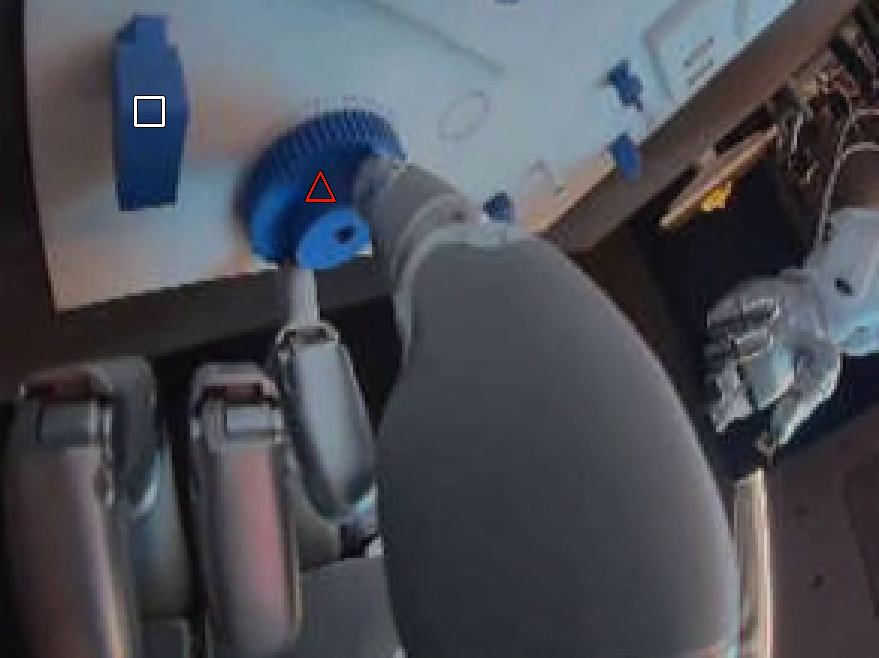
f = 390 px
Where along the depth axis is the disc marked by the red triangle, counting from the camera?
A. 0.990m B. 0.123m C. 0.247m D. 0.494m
B

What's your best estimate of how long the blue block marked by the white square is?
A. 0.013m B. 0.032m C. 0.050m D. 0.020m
B

